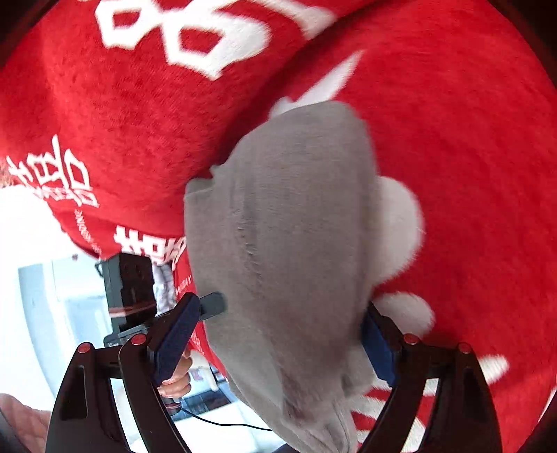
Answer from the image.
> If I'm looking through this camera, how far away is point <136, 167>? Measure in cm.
About 21.3 cm.
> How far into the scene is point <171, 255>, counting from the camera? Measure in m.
0.809 m.
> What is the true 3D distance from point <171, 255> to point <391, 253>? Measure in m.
Around 0.860 m.
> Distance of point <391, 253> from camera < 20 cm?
yes
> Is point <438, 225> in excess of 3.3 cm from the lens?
yes
